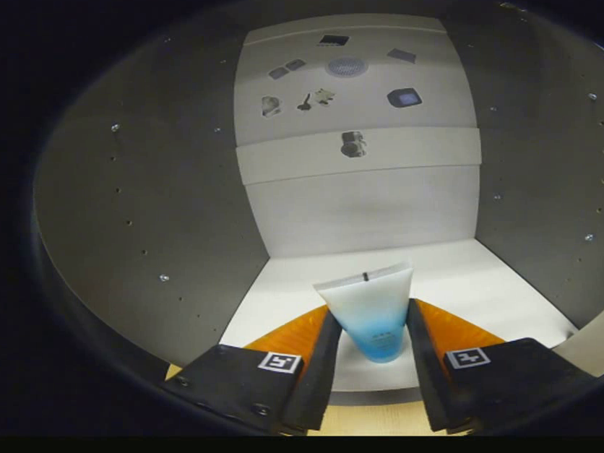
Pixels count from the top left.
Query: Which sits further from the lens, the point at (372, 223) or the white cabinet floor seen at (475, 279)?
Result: the point at (372, 223)
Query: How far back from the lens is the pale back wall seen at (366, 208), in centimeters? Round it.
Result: about 34 centimeters
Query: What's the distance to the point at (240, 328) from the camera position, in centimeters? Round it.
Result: about 25 centimeters
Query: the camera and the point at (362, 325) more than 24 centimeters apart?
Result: no
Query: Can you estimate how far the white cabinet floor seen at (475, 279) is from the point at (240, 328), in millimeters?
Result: about 284 millimeters
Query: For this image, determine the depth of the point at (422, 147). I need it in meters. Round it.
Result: about 0.28 meters
